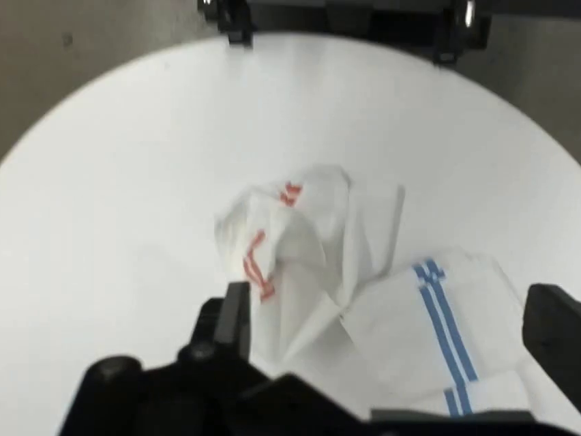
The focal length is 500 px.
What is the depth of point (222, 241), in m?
0.609
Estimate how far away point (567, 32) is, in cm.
123.0
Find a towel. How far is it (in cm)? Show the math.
Position in the image: (307, 226)
Edges: (294, 175), (341, 311)
Size in the image = sqrt((341 - 294)**2 + (311 - 175)**2) = 144 px
Actual size ~ 16.8 cm
Distance = focal length * actual size / size in the image = 500 * 16.8 / 144 = 58.3 cm
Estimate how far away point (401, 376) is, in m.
0.572
